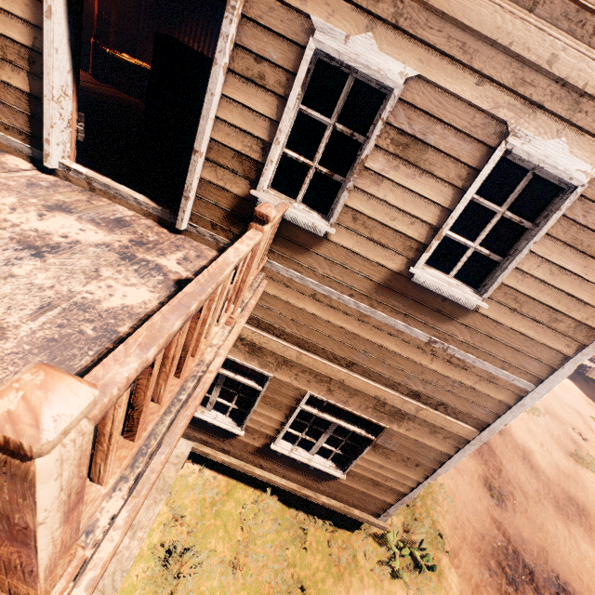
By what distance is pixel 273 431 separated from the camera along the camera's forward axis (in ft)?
17.0

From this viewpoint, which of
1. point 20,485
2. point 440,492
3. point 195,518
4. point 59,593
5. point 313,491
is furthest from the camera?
point 440,492

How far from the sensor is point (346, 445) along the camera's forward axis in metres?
5.30

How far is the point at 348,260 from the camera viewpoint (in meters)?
3.57

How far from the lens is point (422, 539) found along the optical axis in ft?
21.3

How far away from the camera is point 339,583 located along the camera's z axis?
5648 mm

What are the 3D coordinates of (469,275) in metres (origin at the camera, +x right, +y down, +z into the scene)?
(3.77, -0.48, 6.54)

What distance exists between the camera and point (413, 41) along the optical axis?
8.52ft

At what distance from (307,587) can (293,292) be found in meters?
5.48

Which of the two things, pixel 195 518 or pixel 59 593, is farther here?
pixel 195 518

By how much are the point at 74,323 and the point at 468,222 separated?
846 cm

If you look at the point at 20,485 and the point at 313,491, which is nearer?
the point at 20,485

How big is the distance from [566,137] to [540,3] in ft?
3.57

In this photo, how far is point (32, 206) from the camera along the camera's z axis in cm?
290

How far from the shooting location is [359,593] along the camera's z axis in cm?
564

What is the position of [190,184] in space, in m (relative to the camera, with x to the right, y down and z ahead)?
(-1.20, -1.26, 3.32)

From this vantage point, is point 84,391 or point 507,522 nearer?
point 84,391

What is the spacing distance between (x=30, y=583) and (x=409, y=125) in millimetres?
3709

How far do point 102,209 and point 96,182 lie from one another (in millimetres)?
451

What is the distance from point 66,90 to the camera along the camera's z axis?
3.23 m

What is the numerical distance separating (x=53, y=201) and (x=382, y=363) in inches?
172

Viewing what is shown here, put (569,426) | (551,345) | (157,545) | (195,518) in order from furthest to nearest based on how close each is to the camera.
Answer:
(569,426) → (195,518) → (157,545) → (551,345)

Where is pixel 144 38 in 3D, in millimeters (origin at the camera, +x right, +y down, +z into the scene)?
(-6586, -11151, 12812)
